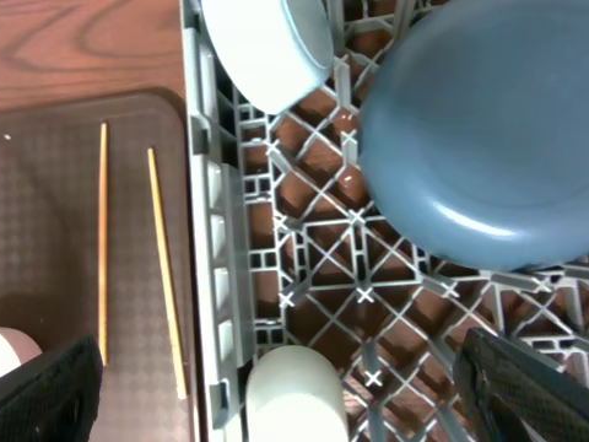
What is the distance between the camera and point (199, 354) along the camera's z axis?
367 mm

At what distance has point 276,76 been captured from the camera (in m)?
0.265

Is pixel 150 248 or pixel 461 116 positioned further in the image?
pixel 150 248

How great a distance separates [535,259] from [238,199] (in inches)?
8.71

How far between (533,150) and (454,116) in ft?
0.160

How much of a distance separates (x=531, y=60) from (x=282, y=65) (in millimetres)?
150

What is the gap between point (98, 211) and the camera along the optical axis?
1.285 feet

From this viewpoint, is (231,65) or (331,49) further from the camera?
(331,49)

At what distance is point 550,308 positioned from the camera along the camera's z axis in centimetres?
32.0

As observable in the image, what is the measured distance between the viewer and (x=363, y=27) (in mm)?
353

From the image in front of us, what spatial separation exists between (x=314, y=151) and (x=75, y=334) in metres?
0.298

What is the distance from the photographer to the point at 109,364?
0.381m

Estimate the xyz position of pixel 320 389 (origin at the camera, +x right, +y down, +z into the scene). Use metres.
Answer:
(0.016, 0.104, 0.246)

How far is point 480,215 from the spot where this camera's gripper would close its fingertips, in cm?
19.7

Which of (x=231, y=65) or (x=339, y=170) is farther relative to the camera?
(x=339, y=170)

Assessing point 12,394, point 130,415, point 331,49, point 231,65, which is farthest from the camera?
point 130,415

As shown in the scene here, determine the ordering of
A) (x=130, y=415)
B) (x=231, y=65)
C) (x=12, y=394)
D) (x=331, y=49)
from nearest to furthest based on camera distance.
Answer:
1. (x=12, y=394)
2. (x=231, y=65)
3. (x=331, y=49)
4. (x=130, y=415)

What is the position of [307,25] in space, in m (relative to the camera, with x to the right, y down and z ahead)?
(0.008, -0.129, 0.262)

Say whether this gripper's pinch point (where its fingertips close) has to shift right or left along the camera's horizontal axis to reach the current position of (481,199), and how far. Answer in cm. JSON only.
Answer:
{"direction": "right", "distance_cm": 11.9}

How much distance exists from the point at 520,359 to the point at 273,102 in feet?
0.795

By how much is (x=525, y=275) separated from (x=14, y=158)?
485 millimetres

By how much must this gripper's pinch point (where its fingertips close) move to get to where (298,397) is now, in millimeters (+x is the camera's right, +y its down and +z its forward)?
(8, 69, 139)

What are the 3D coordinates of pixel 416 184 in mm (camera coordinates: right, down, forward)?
(77, -23, 258)

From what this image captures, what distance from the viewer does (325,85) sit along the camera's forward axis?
352mm

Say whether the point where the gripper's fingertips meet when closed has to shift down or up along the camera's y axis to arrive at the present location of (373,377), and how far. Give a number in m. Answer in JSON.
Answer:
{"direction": "down", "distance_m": 0.066}

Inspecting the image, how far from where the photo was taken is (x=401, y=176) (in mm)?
262

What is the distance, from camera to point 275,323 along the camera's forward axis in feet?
1.140
